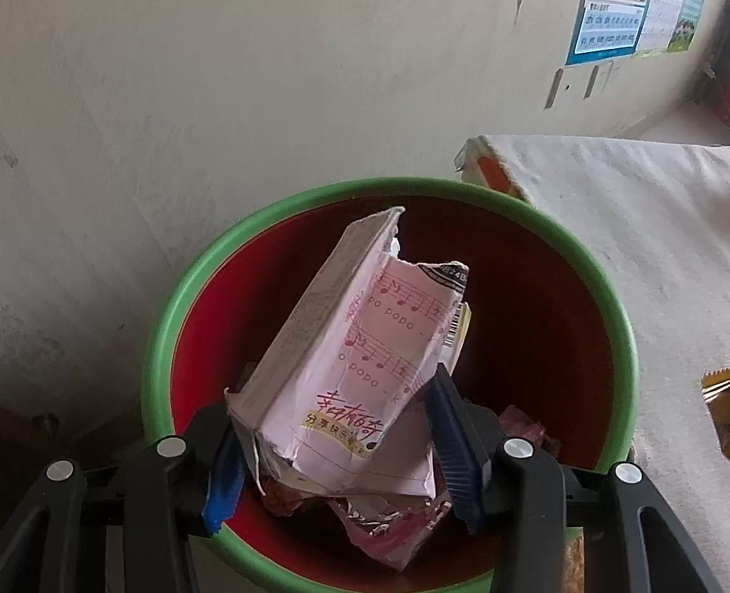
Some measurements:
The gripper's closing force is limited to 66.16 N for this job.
### The surface at (548,218) or the surface at (409,458): which one is nearer the camera?
The surface at (409,458)

### Estimate the distance between the camera and the surface at (361,239).
Around 0.110 m

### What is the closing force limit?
66.16 N

### Tell me how far into the scene the surface at (287,177) sits, measured from the camera.
Around 0.402 m

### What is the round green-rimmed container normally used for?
Holding rubbish

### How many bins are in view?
There is one bin.

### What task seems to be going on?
Putting an empty carton in the trash

### hey which is further back, the pale wall located at (153,39) or the crumpled pink carton located at (344,365)
The pale wall

